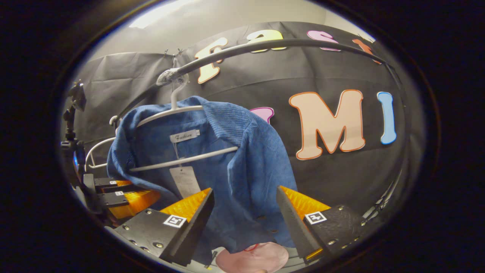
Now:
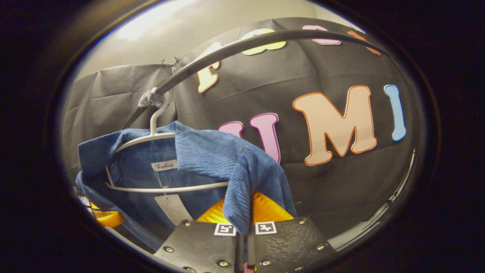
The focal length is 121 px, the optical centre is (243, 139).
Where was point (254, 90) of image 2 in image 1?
[253, 85]
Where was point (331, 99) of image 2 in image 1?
[325, 99]
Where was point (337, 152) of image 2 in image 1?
[327, 149]
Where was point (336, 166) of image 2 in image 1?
[325, 163]
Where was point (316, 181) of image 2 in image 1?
[305, 175]
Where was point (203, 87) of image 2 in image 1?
[203, 78]
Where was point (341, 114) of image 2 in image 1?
[333, 114]
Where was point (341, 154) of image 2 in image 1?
[331, 151]
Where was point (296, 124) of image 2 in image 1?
[290, 120]
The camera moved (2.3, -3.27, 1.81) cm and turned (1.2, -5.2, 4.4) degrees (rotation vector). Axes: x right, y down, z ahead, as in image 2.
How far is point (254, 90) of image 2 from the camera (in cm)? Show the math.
Same point in image 1: (253, 85)
Lens distortion: too large to triangulate
Estimated depth ~ 47.9 cm
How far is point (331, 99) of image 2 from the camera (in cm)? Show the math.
Same point in image 1: (325, 99)
Lens distortion: too large to triangulate
Estimated depth ~ 33.8 cm
